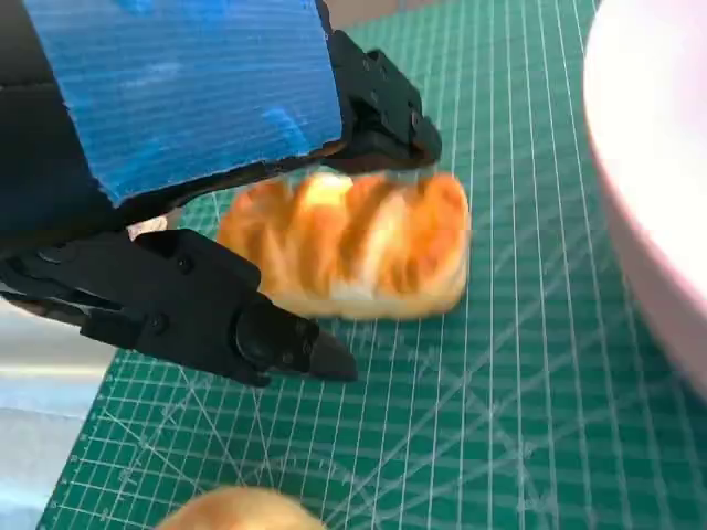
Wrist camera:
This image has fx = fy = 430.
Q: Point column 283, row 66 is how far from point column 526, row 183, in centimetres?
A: 17.2
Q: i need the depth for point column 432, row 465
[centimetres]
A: 15.5
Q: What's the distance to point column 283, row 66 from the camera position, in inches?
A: 2.6
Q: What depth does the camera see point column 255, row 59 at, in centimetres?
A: 6.2
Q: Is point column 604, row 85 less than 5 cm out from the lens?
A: No
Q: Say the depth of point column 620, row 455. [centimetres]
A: 13.8
